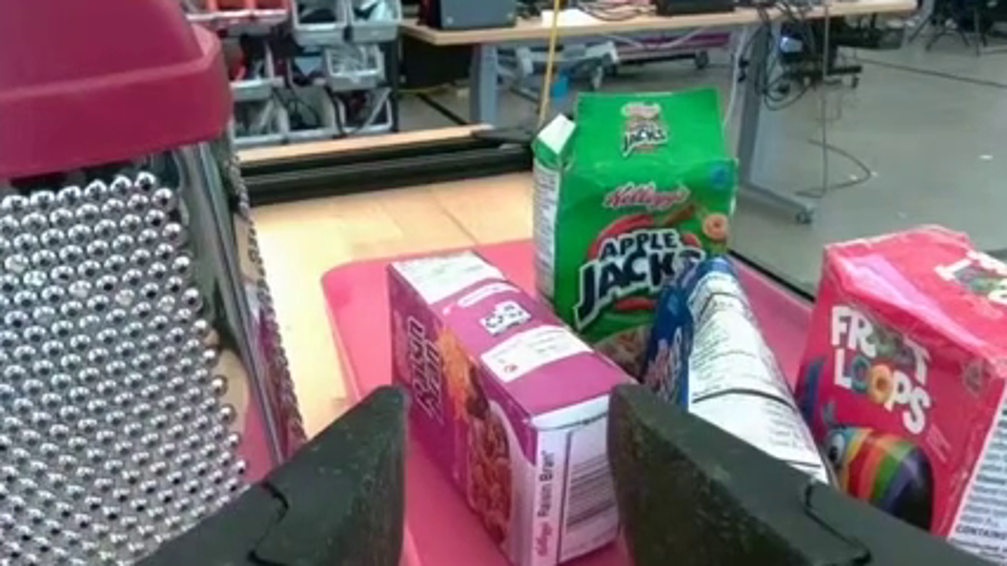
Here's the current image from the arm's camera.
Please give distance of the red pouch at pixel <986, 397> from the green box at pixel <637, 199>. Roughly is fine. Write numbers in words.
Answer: sixteen centimetres
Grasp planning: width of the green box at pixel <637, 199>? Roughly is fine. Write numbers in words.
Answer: eight centimetres
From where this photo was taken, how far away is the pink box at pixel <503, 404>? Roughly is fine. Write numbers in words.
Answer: twenty-five centimetres
